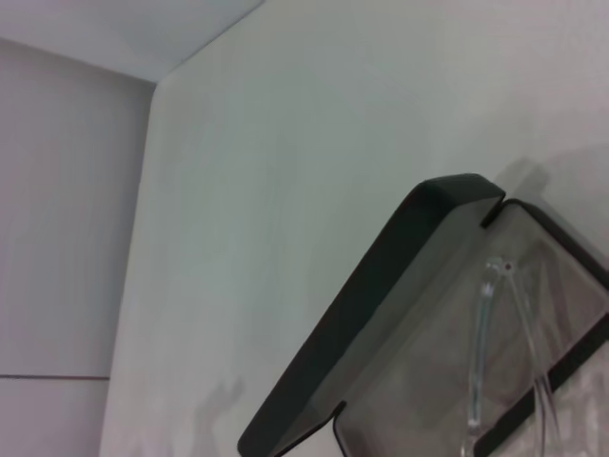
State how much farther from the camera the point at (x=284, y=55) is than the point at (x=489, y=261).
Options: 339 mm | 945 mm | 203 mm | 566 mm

203 mm

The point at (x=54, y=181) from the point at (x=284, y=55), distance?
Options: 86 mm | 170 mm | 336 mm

336 mm

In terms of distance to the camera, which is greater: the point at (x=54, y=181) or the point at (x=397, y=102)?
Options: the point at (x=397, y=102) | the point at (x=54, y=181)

the point at (x=54, y=181)

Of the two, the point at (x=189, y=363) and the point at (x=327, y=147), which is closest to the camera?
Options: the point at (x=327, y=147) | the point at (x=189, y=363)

the point at (x=327, y=147)

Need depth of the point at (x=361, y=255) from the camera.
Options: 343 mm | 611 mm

343 mm

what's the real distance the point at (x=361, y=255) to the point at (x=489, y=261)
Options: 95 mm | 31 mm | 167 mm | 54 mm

95 mm

